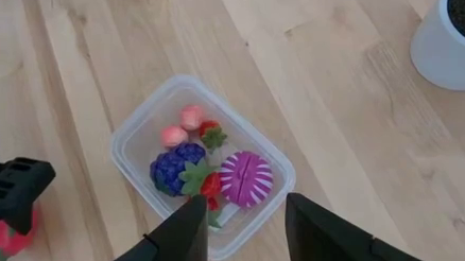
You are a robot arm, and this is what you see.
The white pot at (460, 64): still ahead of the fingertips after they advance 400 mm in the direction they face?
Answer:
nope
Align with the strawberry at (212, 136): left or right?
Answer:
left
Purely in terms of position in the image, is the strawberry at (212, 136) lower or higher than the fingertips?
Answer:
higher
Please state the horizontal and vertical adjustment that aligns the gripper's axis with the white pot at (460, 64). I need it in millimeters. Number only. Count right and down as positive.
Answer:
(218, -19)
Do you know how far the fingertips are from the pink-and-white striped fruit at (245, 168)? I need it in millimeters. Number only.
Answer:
221
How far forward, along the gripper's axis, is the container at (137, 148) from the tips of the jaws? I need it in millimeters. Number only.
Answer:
284
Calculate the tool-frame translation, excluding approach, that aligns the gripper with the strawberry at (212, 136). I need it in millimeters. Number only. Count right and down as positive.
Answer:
(-11, 63)
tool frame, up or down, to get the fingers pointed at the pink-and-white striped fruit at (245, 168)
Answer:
down
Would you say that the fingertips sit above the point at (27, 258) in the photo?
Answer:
yep
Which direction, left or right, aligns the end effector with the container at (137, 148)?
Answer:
left
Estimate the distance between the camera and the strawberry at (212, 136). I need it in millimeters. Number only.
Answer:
375
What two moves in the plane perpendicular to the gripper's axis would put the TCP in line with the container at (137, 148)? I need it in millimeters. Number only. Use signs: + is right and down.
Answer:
(-100, 85)
